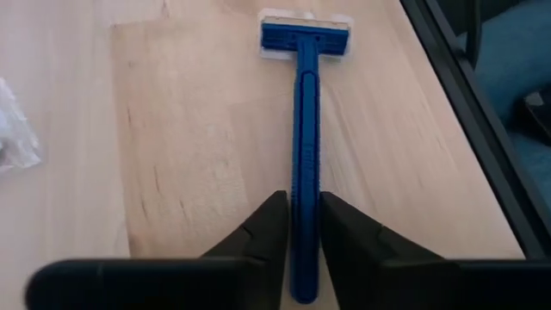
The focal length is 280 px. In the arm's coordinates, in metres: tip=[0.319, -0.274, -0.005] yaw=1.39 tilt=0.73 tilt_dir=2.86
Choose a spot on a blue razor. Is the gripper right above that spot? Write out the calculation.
Blue razor: at (305, 146)
Where the gripper would land: (303, 206)
Offset right in the image ≈ -0.002 m
Offset up in the image ≈ 0.020 m
Image right, in the arm's axes = (cos(yaw), sin(yaw)) = (cos(1.39), sin(1.39)) = (0.180, 0.984)
Image up, in the arm's axes = (-sin(yaw), cos(yaw)) = (-0.984, 0.180)
Move = offset right × image right + offset up × image up = -0.002 × (0.180, 0.984) + 0.020 × (-0.984, 0.180) = (-0.020, 0.002) m
New position = tip + move = (0.319, -0.274) + (-0.020, 0.002) = (0.299, -0.272) m
Length of the move = √((-0.020)² + 0.002²) = 0.02010 m
Lined up (within 0.02 m)? 0.02010 ≥ 0.02, so no
